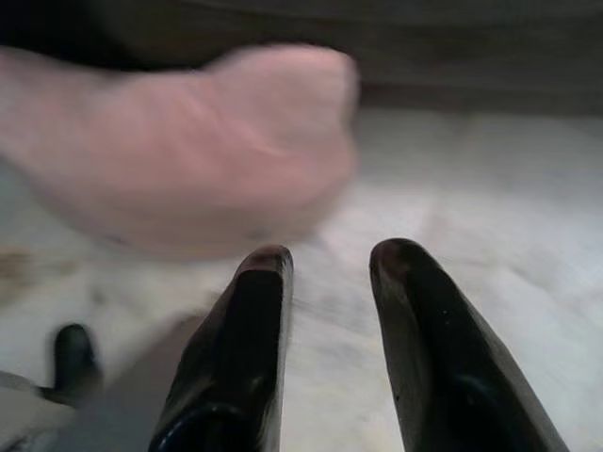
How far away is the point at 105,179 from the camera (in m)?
0.39

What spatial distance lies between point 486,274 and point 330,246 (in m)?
0.28

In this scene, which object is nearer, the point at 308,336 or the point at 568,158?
the point at 308,336

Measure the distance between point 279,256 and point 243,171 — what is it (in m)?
0.32

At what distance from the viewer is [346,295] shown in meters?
0.63

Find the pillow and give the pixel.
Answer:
(188, 140)

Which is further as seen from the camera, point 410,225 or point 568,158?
point 568,158

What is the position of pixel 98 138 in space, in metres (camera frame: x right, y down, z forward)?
(-0.194, -0.079, 0.365)

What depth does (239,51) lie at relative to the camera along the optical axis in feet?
1.11

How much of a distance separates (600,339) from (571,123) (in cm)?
48.2

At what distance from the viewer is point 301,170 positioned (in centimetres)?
41.4

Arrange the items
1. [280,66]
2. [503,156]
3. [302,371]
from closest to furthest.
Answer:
[280,66]
[302,371]
[503,156]

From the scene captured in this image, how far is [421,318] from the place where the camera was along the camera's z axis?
65mm

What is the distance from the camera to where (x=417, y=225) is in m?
0.69

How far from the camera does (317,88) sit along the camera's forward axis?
341 millimetres

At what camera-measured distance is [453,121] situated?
2.690 ft

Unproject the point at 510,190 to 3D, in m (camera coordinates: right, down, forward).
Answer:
(0.424, -0.061, 0.770)

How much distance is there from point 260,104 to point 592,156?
0.83 meters
